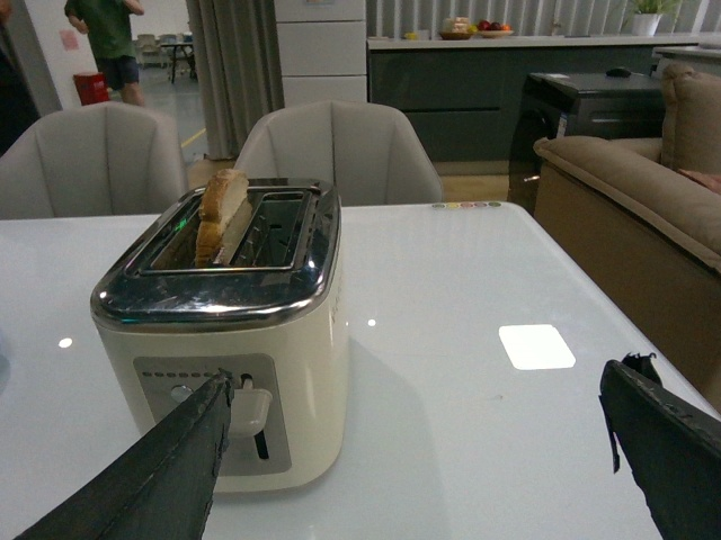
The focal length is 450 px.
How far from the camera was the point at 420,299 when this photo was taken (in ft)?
1.977

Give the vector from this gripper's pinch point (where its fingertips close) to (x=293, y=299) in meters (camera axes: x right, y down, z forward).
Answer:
(-0.048, -0.008, 0.164)

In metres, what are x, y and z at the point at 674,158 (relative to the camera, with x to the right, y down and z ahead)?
(1.051, -0.396, 1.492)

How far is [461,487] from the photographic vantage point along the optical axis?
1.198 feet

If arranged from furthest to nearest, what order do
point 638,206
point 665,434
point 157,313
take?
point 638,206
point 157,313
point 665,434

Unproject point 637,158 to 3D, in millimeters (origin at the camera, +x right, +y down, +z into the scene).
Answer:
(830, -355, 1340)

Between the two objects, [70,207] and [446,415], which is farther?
[70,207]

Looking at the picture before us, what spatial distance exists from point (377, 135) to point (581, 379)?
2.400ft

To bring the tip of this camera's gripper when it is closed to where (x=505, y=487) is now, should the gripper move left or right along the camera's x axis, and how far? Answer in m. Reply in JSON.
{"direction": "right", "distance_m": 0.110}

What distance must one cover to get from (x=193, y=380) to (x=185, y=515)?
0.202 m

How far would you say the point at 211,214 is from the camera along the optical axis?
0.332 metres

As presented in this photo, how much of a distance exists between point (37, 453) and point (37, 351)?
0.547ft

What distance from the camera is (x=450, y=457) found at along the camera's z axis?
390 millimetres

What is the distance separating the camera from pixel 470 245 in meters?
0.733

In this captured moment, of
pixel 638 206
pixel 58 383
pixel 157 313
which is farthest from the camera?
pixel 638 206

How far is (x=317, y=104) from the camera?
41.85 inches

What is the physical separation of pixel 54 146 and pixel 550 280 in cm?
108.7

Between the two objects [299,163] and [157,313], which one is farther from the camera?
[299,163]

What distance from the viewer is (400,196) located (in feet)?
3.348

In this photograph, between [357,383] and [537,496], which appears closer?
[537,496]

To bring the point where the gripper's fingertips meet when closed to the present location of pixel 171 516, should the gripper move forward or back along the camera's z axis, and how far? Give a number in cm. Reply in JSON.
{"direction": "back", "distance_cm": 2.6}

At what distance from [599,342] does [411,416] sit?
0.252m

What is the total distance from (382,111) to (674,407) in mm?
1033

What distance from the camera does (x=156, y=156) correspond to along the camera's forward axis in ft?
3.300

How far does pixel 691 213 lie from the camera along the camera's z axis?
3.373ft

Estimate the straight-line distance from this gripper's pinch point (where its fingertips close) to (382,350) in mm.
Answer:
419

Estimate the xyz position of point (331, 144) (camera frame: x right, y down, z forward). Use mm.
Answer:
(-70, -307, 1050)
